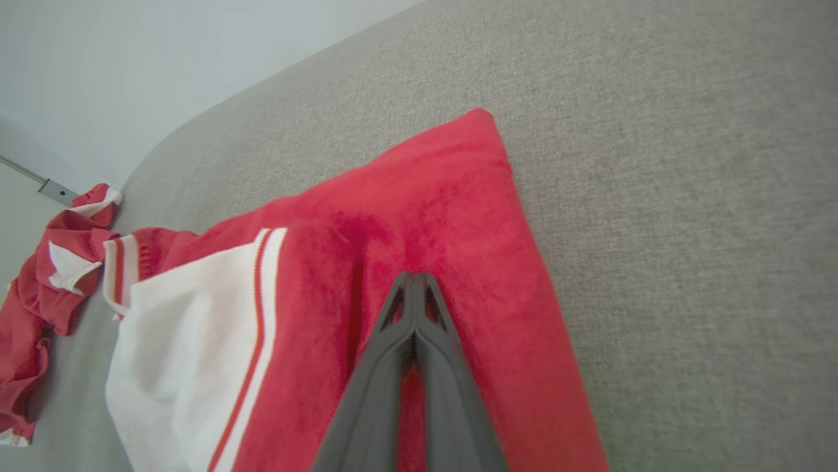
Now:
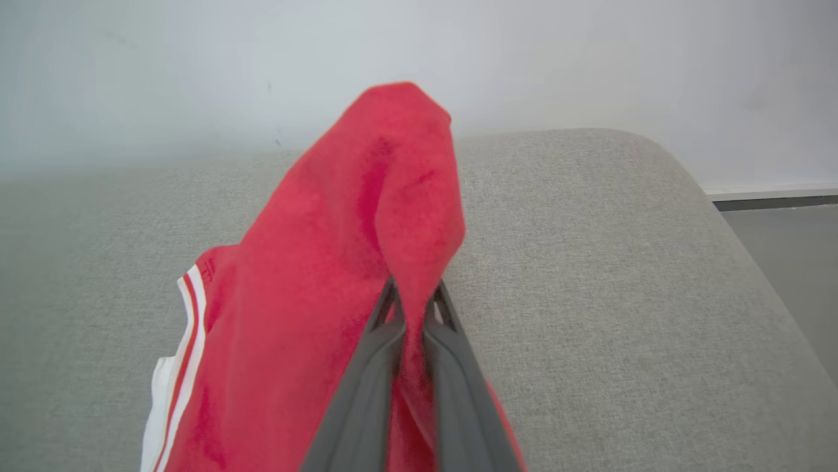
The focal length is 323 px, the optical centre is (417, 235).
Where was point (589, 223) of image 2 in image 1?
out of view
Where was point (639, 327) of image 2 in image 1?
out of view
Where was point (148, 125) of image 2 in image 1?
[354, 24]
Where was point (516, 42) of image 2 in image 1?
out of view
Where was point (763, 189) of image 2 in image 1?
out of view
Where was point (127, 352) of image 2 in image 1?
[450, 88]
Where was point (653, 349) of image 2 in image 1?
out of view
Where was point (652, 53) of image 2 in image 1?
out of view
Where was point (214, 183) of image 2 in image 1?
out of view
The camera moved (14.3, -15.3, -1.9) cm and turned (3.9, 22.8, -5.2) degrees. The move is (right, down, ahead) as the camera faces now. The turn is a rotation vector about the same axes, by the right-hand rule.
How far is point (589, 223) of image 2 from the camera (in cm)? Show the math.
Match in image 1: out of view, so can't triangulate
Depth by eye ≈ 26.5 cm
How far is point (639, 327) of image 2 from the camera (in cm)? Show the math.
Match in image 1: out of view, so can't triangulate
Depth by eye ≈ 21.1 cm
